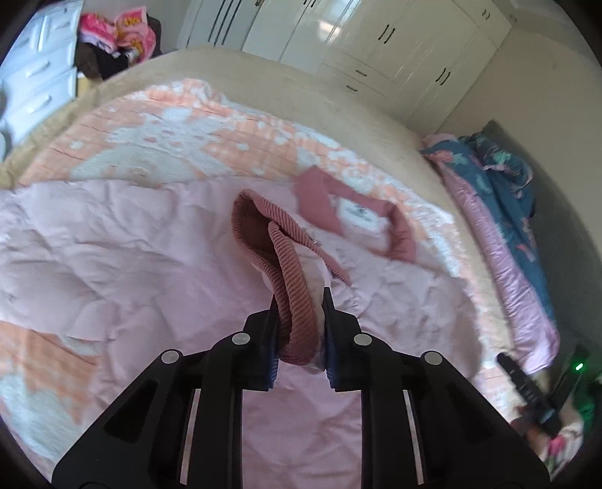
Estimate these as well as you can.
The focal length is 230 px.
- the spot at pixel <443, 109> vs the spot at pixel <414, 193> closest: the spot at pixel <414, 193>
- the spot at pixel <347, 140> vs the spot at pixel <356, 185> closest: the spot at pixel <356, 185>
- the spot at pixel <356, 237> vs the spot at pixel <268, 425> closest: the spot at pixel <268, 425>
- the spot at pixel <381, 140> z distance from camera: 34.0 inches
